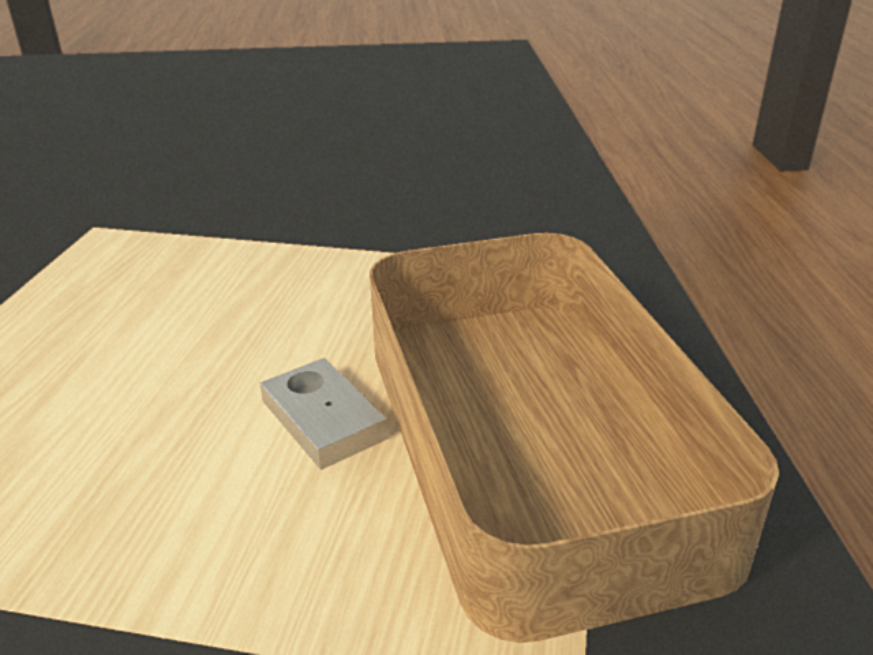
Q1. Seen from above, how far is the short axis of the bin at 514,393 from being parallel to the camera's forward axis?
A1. 75 deg.

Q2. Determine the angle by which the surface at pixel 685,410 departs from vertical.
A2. 0 deg.

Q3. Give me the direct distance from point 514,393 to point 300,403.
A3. 5 in.

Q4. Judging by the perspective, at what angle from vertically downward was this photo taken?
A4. 56 deg.

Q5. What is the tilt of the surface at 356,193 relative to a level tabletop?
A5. 0 deg.

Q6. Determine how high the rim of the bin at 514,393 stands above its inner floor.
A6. 2 in.

